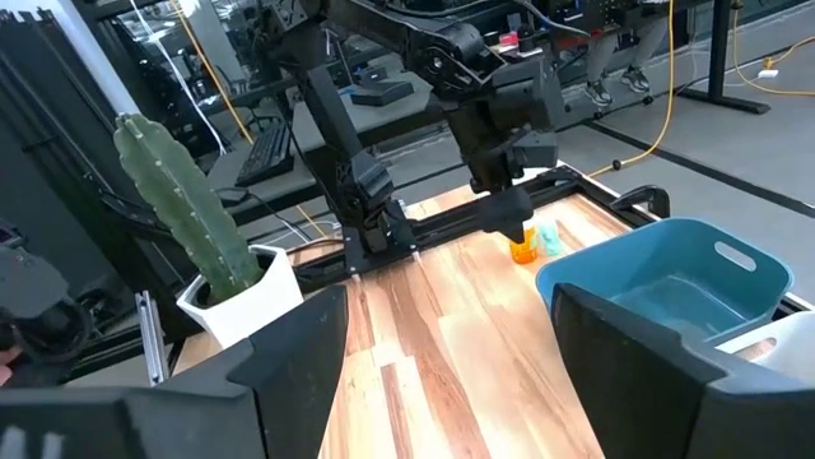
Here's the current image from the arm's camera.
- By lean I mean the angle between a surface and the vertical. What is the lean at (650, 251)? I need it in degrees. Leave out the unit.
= 9
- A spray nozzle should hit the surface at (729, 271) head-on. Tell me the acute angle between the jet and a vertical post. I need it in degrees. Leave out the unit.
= 76
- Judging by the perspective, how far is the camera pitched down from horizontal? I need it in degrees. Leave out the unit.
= 30
